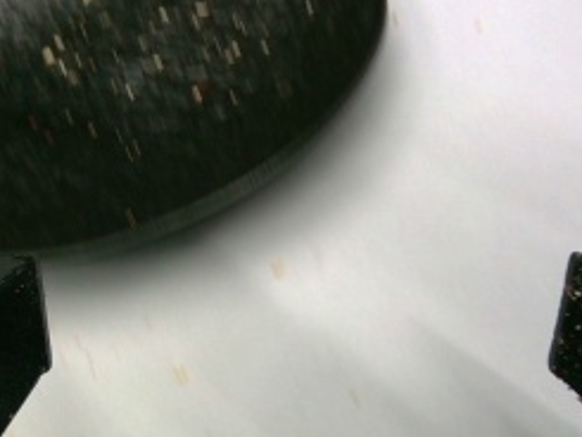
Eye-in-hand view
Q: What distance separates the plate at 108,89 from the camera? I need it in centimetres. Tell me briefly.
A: 19.2 centimetres or so.
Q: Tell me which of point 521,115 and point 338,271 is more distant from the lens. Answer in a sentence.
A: Point 521,115 is further away.
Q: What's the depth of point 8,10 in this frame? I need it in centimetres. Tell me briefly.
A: Somewhere near 22.7 centimetres.
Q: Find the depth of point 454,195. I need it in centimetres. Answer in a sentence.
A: It's roughly 15.5 centimetres from the lens.
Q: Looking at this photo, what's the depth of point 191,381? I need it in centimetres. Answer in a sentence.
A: I'd say 13.0 centimetres.
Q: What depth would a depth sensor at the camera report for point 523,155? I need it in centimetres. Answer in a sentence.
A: It's 16.1 centimetres away.
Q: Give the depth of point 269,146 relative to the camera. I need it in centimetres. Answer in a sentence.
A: That's 14.7 centimetres.
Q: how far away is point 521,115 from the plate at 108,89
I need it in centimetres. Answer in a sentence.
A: My estimate is 14.5 centimetres.
